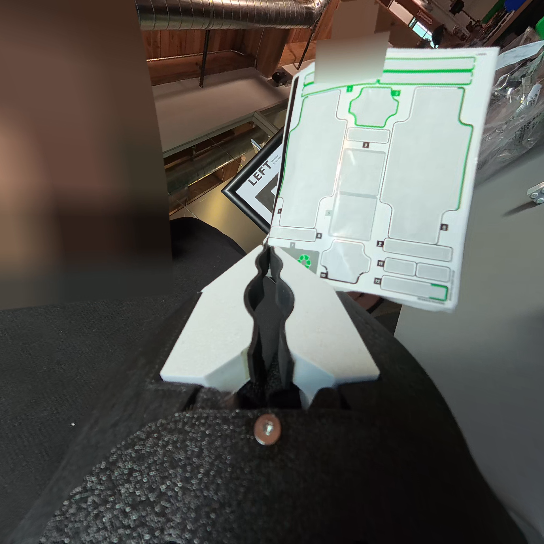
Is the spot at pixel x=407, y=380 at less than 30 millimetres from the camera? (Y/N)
N

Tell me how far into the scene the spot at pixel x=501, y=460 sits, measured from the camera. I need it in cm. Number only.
12.8

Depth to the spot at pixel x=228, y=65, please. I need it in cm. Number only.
319.8

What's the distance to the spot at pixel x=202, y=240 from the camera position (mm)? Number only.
347

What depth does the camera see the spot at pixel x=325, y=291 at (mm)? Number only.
96

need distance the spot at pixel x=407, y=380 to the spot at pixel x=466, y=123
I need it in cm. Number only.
13.5

